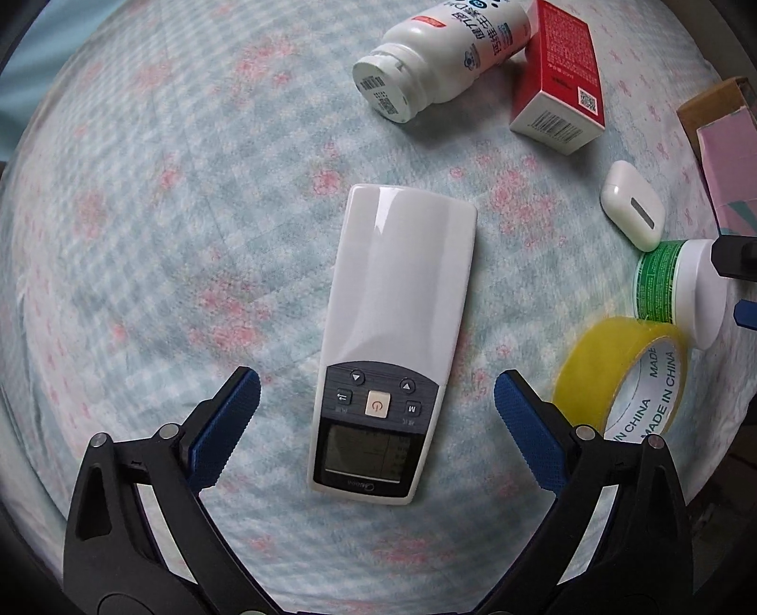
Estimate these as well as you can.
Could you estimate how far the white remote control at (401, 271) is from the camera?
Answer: That's 11.8 cm.
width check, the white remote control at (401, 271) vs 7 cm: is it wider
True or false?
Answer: false
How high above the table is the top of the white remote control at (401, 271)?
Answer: It reaches 1.7 cm.
